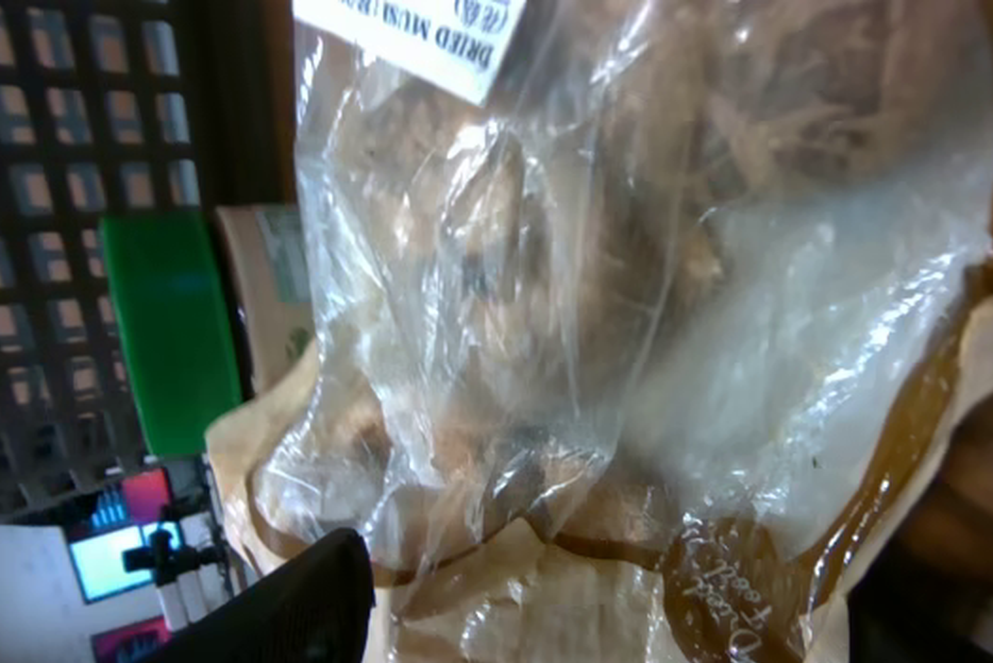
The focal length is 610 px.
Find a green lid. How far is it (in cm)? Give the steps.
Pixel: (165, 284)
Edges: (151, 218), (200, 453)
Apparent size = √((200 − 151)² + (453 − 218)²) = 240 px
Real size ≈ 6.6 cm
Distance from the camera = focal length × real size ÷ apparent size = 610 × 6.6 ÷ 240 = 16.8 cm
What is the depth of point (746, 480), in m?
0.09
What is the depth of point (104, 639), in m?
3.02
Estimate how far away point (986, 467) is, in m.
0.07
